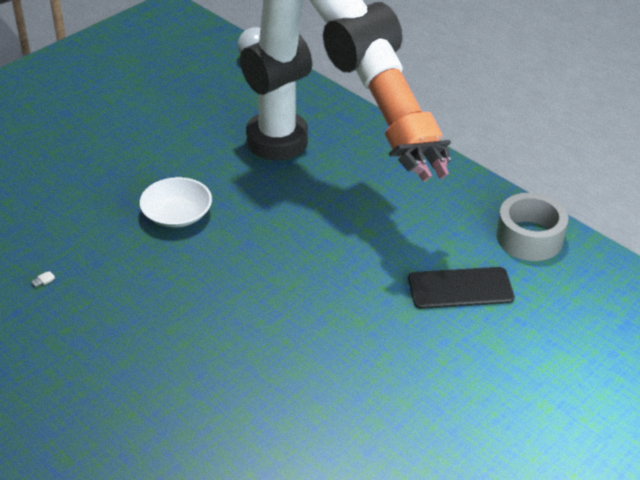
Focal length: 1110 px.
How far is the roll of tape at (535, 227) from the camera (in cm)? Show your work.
Real size ≈ 10.0 cm
Opposite edges: (498, 221), (565, 232)
Size in the image = √((565 - 498)² + (232 - 221)²) = 68 px
Depth = focal length · real size / size in the image = 1110 · 10.0 / 68 = 163.2 cm
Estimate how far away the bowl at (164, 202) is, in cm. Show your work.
Real size ≈ 10.8 cm
Opposite edges: (140, 202), (210, 202)
Size in the image = 210 - 140 = 70 px
Depth = focal length · real size / size in the image = 1110 · 10.8 / 70 = 171.3 cm
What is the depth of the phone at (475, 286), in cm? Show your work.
Real size ≈ 14.8 cm
Opposite edges: (411, 290), (510, 284)
Size in the image = √((510 - 411)² + (290 - 284)²) = 99 px
Depth = focal length · real size / size in the image = 1110 · 14.8 / 99 = 165.9 cm
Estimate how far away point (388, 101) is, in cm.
156.1
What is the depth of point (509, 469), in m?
1.40
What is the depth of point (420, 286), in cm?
162.0
